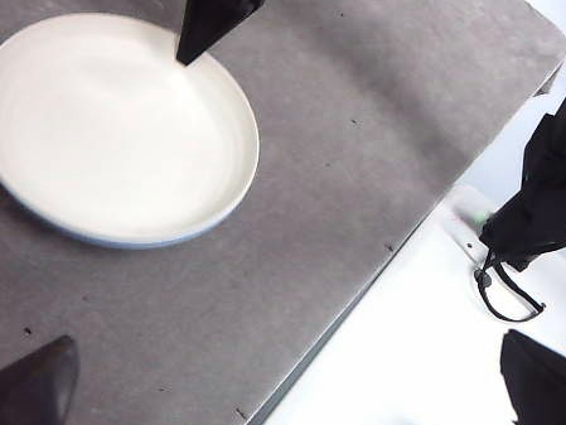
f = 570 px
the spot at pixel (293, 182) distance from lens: 0.560 m
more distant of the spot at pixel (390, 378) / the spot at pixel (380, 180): the spot at pixel (380, 180)
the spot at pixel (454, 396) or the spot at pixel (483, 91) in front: the spot at pixel (454, 396)
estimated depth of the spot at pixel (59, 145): 0.465 m
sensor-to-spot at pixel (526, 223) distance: 0.545 m
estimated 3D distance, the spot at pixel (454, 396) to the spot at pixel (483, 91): 0.446 m
